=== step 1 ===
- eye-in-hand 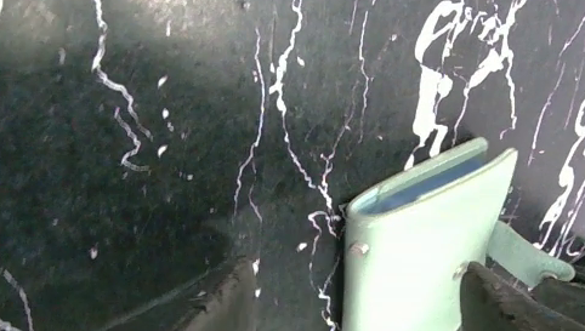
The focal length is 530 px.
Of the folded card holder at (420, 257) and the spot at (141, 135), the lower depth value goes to the spot at (141, 135).
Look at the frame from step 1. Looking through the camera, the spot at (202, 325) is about 113 mm away.
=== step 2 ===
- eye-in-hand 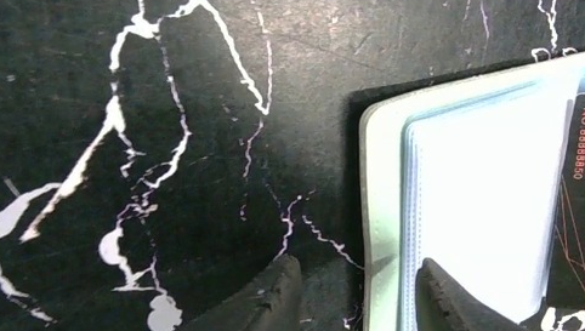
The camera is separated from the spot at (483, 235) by 156 mm.
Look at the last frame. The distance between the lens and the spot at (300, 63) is 123 mm.
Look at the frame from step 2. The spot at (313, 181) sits 140 mm from the camera.
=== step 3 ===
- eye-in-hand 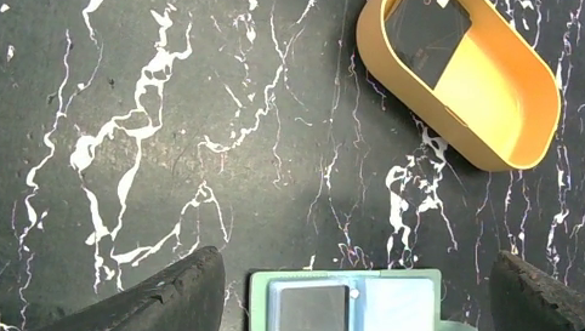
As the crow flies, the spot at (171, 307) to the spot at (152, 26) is 264 mm.
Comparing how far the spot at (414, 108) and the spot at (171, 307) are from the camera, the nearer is the spot at (171, 307).
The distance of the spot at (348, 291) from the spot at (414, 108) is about 149 mm.
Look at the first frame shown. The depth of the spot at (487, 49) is 183 mm.
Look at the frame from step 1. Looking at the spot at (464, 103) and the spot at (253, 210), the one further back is the spot at (464, 103).
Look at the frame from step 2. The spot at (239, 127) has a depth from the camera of 125 mm.
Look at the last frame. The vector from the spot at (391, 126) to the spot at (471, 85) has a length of 91 mm.
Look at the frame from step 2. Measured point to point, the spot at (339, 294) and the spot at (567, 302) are 90 mm apart.
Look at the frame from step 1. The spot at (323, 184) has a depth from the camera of 167 mm.
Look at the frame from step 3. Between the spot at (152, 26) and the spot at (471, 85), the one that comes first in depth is the spot at (152, 26).
